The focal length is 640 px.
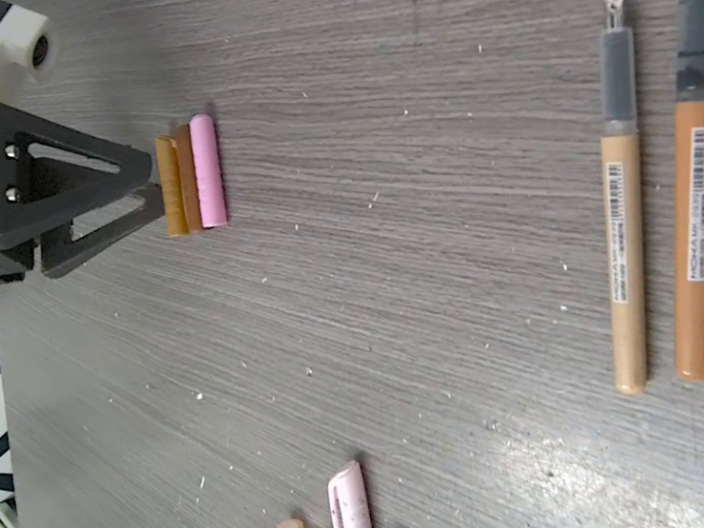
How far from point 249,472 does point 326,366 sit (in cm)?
11.1

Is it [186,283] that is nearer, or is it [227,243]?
[227,243]

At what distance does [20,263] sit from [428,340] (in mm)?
232

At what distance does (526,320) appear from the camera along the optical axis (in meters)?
0.239

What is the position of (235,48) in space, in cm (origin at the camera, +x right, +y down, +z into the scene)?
(-6.0, -10.9, 34.8)

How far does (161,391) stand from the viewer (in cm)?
47.7

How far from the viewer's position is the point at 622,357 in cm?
20.3

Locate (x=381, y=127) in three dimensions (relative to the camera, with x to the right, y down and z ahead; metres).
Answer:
(0.014, -0.057, 0.278)

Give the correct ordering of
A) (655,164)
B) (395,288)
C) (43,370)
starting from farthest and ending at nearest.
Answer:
(43,370) > (395,288) > (655,164)

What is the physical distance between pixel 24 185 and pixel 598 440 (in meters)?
0.299

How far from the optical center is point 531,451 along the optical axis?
0.248m

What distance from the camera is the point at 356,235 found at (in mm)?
302

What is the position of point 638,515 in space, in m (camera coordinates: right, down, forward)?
(0.101, 0.082, 0.218)

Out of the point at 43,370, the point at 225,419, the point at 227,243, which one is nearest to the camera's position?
the point at 227,243

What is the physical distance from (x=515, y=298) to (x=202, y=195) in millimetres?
201

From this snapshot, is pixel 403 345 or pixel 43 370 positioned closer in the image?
pixel 403 345

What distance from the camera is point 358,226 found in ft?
0.984

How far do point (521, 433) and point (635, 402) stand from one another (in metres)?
0.052

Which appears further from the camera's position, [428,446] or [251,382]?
[251,382]

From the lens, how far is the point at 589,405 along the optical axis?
225 mm

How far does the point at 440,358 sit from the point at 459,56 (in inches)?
4.67

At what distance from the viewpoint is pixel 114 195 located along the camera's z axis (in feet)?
1.174

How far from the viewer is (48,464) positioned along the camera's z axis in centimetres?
68.1
